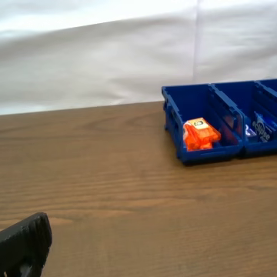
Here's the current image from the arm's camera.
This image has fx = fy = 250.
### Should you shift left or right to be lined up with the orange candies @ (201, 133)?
right

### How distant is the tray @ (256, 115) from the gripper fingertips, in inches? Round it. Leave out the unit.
17

